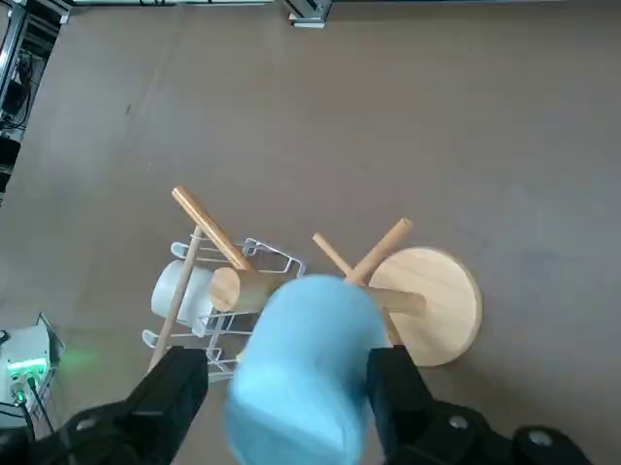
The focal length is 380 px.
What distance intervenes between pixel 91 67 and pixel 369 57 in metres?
1.00

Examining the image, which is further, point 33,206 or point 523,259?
point 33,206

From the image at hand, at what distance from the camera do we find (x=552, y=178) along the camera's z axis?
16.80 inches

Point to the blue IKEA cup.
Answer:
[305, 373]

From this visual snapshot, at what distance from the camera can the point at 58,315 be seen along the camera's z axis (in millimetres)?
1035

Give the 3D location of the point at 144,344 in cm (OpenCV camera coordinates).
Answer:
(-36.4, 23.2, 80.1)

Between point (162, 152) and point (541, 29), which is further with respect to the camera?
point (162, 152)

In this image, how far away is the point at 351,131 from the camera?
1.935 ft

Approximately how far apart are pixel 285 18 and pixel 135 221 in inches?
22.09

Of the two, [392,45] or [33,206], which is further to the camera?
[33,206]

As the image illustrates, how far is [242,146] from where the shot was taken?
72.4 cm

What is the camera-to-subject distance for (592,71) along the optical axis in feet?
1.38

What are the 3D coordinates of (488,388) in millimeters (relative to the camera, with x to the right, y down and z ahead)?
(202, 176, 429)

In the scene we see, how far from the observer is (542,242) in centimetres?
42.2

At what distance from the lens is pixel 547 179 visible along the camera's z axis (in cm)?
42.9

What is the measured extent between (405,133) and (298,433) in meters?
0.49

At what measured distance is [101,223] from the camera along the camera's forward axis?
981mm

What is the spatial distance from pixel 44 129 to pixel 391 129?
132.7 centimetres
